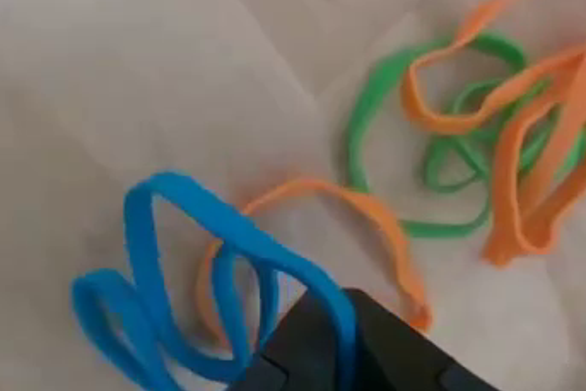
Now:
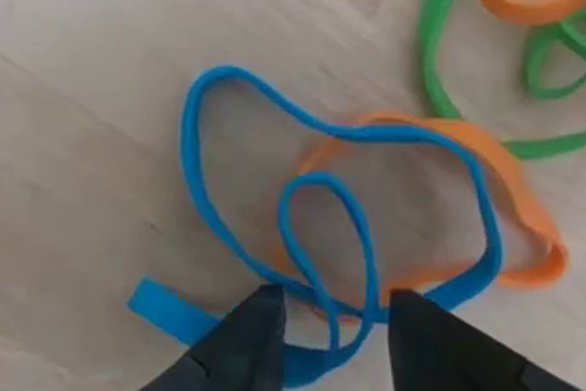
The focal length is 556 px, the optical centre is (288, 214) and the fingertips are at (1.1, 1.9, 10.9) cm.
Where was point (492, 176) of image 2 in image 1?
[386, 245]
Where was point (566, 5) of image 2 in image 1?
[463, 125]
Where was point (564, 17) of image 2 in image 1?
[460, 133]
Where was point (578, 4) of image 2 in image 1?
[472, 126]
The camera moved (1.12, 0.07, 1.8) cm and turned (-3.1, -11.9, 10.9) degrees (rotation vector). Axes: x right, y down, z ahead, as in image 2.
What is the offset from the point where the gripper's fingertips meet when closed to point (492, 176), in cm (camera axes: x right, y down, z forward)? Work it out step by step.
Match in image 1: (386, 245)
Lens distortion: small
Without the rotation = (386, 245) rotated by (3.1, 11.9, -10.9) degrees = (512, 184)
Parallax in x = 512 - 492 = 20 px
Pixels from centre = 512 - 288 = 224 px
Depth = (focal length × move right - pixels from centre × move ahead) / parallax = (556 × 1.12 - 224 × 1.8) / 20 = (622.72 - 403.2) / 20 = 219.52 / 20 = 11.0 cm
Right of the camera = (x - centre x) × depth / focal length = (492 - 288) × 11.0 / 556 = 4.0 cm
Down from the camera = (y - centre y) × depth / focal length = (176 - 214) × 11.0 / 556 = -0.8 cm
From the fingertips = (right, down, depth) - fingertips = (4.0, -0.8, 11.0) - (1.1, 1.9, 10.9) = (2.9, -2.7, 0.1) cm
Between the fingers? no
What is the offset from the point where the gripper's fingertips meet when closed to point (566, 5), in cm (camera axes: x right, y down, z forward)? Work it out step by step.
Match in image 1: (463, 125)
Lens distortion: small
Without the rotation = (463, 125) rotated by (3.1, 11.9, -10.9) degrees = (577, 38)
Parallax in y = 38 - 5 = 33 px
Pixels from centre = 38 - 214 = -176 px
Depth = (focal length × move down - pixels from centre × move ahead) / parallax = (556 × 0.07 - (-176) × 1.8) / 33 = (38.92 - (-316.8)) / 33 = 355.72 / 33 = 10.8 cm
Right of the camera = (x - centre x) × depth / focal length = (566 - 288) × 10.8 / 556 = 5.4 cm
Down from the camera = (y - centre y) × depth / focal length = (5 - 214) × 10.8 / 556 = -4.1 cm
From the fingertips = (right, down, depth) - fingertips = (5.4, -4.1, 10.8) - (1.1, 1.9, 10.9) = (4.3, -6.0, -0.1) cm
Between the fingers? no
